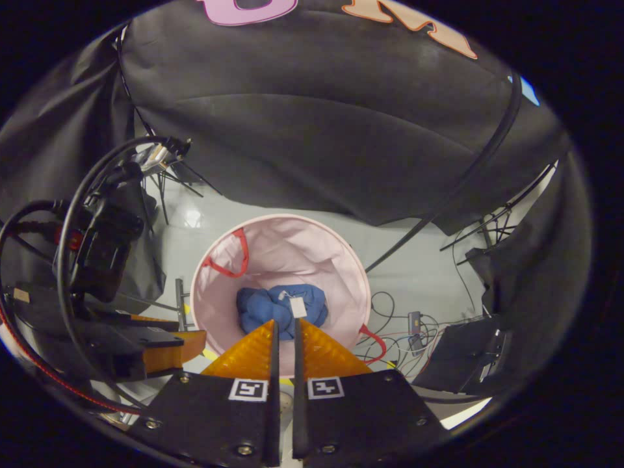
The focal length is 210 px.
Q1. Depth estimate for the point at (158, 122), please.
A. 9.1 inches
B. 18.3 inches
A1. B.

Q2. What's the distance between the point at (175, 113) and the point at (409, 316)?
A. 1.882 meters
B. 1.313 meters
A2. B.

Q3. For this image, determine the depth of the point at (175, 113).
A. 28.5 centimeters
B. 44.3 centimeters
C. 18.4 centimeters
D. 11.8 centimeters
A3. B.

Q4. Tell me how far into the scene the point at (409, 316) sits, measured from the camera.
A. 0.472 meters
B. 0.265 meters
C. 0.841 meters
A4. C.

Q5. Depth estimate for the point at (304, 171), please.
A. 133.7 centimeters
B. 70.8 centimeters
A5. B.

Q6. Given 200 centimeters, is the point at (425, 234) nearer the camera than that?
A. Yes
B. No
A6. A.

